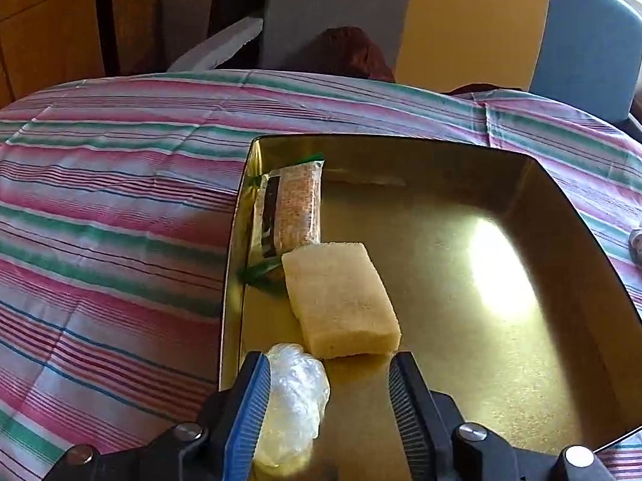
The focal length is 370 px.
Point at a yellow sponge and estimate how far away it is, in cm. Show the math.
Location: (340, 300)
Edge pixels: (318, 244), (359, 355)
Apparent size = sqrt((359 - 318)^2 + (355 - 244)^2) = 118 px
Real size ≈ 7.3 cm
Distance from the camera = focal length * real size / apparent size = 370 * 7.3 / 118 = 22.9 cm
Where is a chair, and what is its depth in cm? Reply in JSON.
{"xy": [458, 5], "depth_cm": 74.9}
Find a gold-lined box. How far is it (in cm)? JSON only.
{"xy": [603, 257], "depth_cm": 23.5}
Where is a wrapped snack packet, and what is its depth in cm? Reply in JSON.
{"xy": [292, 212], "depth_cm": 26.2}
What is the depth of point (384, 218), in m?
0.316
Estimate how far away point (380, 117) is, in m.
0.442
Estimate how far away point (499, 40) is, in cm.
78.1
